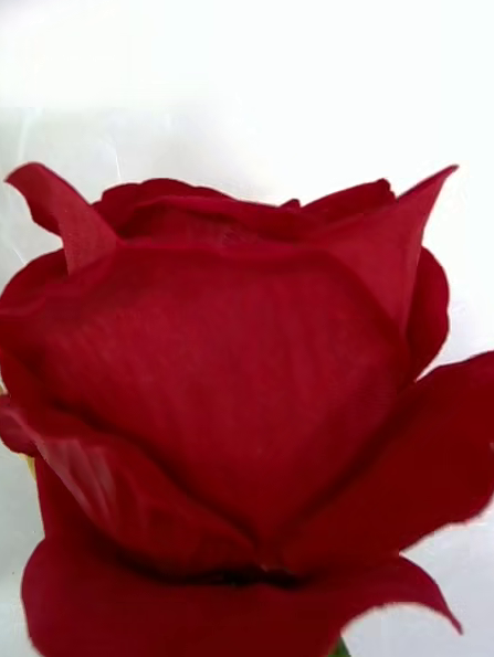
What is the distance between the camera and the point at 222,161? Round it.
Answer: 11 cm
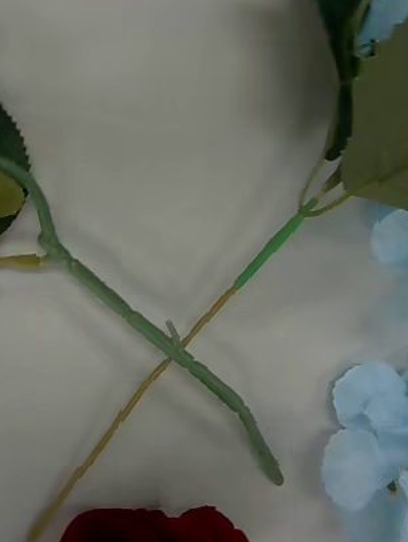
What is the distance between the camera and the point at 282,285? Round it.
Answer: 25 cm
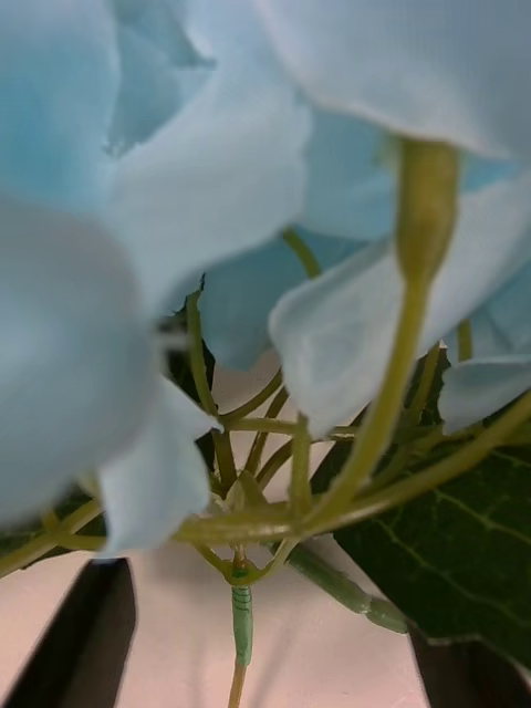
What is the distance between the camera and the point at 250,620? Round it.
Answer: 9 cm
